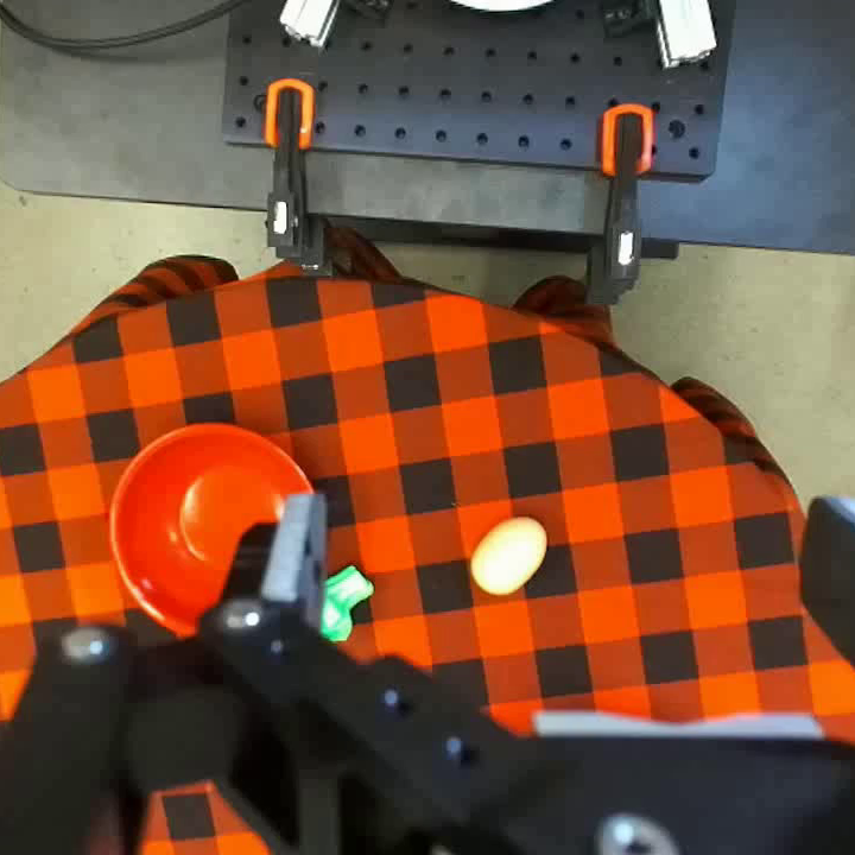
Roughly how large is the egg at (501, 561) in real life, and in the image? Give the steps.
Actual span ~ 6.7 cm
Endpoints: (477, 586), (540, 523)
Span in the image = sqrt((540 - 477)**2 + (586 - 523)**2) = 89 px
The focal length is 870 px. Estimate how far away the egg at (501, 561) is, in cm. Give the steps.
Distance = focal length * actual span / span in the image = 870 * 6.7 / 89 = 65.5 cm
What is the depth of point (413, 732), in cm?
8.9
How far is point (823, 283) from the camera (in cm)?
131.5
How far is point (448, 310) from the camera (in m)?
0.67
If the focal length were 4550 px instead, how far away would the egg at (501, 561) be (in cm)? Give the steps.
Distance = focal length * actual span / span in the image = 4550 * 6.7 / 89 = 342.5 cm
